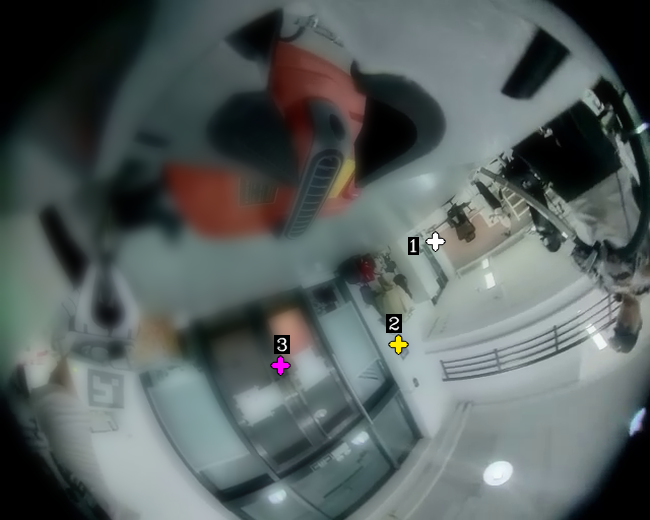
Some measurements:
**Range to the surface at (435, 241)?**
About 702 centimetres.

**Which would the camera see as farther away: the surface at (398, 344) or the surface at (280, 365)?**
The surface at (398, 344).

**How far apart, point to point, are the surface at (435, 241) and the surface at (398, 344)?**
About 671 centimetres.

